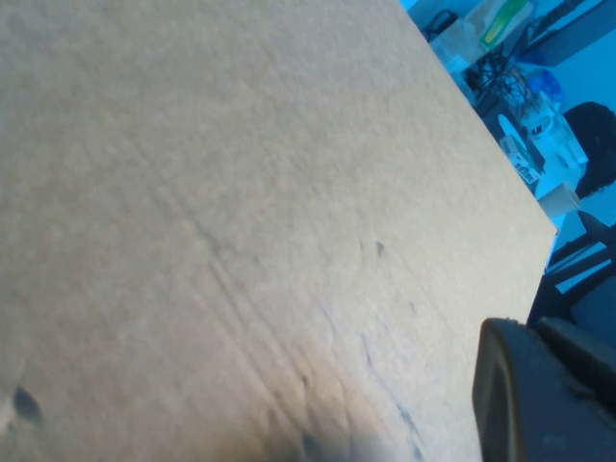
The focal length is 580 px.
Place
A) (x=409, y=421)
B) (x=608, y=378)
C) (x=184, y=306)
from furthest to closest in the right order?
(x=409, y=421)
(x=184, y=306)
(x=608, y=378)

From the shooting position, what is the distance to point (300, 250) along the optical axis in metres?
0.16

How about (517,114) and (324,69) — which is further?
(517,114)

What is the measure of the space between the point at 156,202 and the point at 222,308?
1.10 inches

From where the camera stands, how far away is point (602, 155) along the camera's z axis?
2349 millimetres

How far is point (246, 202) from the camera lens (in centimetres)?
15.2

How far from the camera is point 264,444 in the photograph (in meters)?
0.12

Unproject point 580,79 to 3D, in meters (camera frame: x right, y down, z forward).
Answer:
(1.137, -0.647, 2.402)

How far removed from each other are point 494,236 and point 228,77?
148 mm

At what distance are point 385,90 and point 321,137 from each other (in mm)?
72

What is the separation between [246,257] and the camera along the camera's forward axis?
0.14m

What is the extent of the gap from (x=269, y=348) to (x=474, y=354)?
0.308ft

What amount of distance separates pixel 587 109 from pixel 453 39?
1257mm

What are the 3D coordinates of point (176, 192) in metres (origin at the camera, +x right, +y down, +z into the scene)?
(-0.029, -0.011, 0.137)

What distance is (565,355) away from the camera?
98mm

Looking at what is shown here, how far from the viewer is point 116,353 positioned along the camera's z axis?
107 millimetres

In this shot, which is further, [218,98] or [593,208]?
[593,208]

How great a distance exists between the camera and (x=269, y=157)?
169mm

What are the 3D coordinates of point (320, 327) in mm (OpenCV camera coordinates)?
(5, 23, 149)

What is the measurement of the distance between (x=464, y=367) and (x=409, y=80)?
148mm

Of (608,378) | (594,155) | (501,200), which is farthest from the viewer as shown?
(594,155)

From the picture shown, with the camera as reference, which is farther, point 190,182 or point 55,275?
point 190,182

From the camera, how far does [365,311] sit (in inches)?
6.53
